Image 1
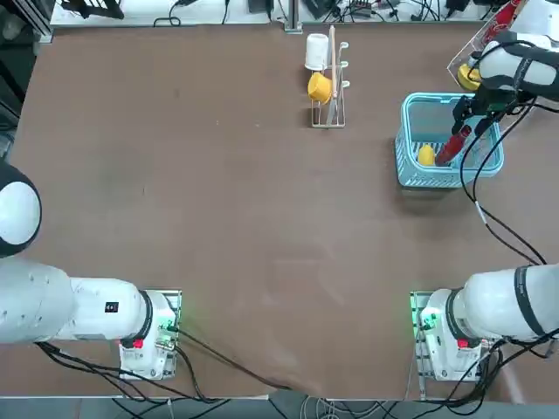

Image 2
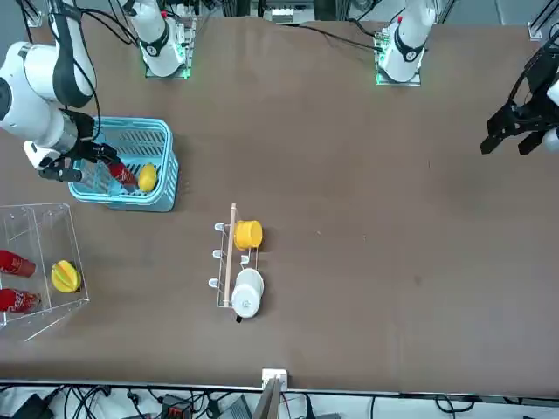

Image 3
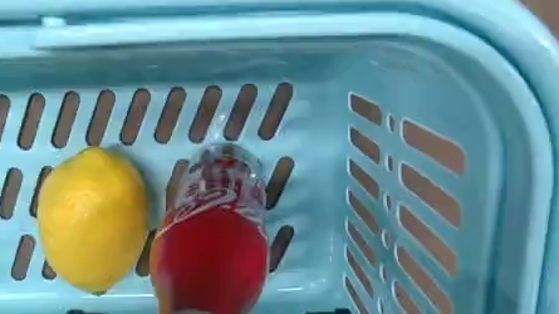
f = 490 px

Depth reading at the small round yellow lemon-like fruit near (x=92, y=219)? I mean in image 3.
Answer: 10.4 inches
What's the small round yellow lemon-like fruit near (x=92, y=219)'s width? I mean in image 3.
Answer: 2.5 inches
